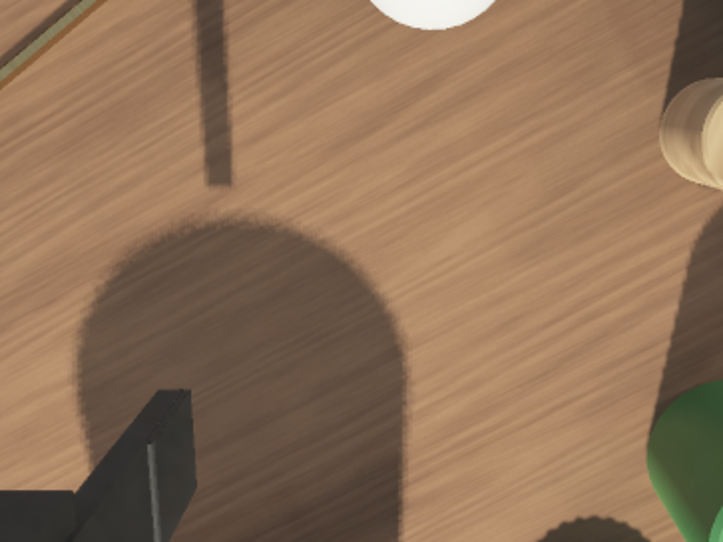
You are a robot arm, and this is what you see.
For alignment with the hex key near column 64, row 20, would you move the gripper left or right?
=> With the gripper as reference, the hex key near column 64, row 20 sits to the left.
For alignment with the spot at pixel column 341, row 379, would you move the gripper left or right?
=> With the gripper as reference, the spot at pixel column 341, row 379 sits to the left.
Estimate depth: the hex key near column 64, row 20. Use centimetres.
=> Seen from the camera, the hex key near column 64, row 20 lies at a depth of 18.9 cm.
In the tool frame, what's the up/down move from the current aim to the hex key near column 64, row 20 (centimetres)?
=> Relative to where the jaws point in the wrist view, the hex key near column 64, row 20 is 8.1 cm up.
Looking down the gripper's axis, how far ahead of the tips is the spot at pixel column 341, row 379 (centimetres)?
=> Projected onto the approach axis, the distance from the fingertips to the spot at pixel column 341, row 379 comes to 4.9 cm.
